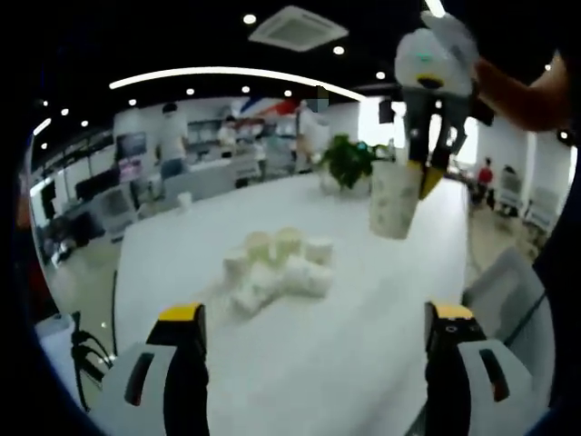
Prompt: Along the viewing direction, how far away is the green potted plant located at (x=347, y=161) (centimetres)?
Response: That's 83.8 centimetres.

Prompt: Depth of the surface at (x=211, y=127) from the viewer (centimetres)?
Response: About 401.2 centimetres from the camera.

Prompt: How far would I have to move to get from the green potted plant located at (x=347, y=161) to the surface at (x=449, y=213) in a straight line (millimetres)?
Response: That's roughly 576 millimetres.

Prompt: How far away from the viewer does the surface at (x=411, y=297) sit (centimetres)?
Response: Depth: 35.0 centimetres.

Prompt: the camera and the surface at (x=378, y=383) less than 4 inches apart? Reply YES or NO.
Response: NO

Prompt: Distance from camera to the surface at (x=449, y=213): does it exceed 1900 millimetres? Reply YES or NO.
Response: NO

